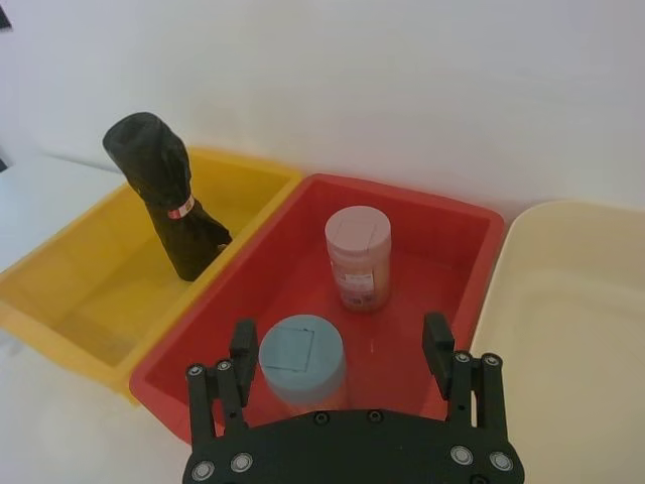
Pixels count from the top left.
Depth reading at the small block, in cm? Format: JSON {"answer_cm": null}
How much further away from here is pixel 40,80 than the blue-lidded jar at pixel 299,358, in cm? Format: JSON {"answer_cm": 29.6}
